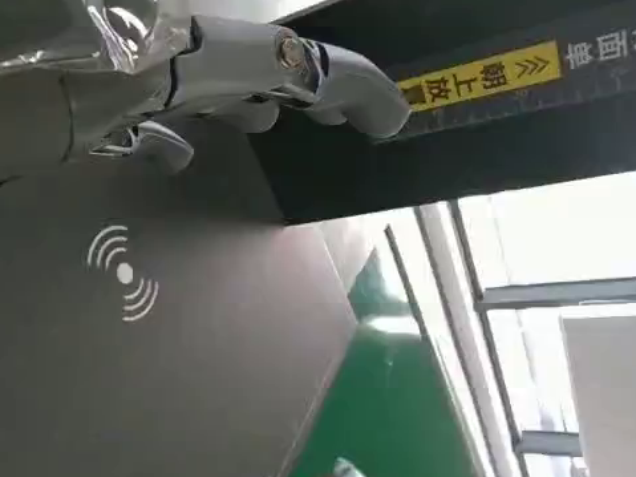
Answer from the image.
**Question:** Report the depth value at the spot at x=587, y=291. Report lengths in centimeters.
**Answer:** 293.5 cm.

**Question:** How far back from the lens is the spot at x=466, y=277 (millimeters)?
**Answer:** 3436 mm.

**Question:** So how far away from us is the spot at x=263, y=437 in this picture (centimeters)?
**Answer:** 42.0 cm.

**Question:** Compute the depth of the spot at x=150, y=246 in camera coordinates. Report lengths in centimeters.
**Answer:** 33.7 cm.

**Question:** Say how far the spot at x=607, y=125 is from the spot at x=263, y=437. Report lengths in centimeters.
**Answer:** 30.7 cm.

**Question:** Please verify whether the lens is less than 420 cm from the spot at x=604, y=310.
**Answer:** Yes.

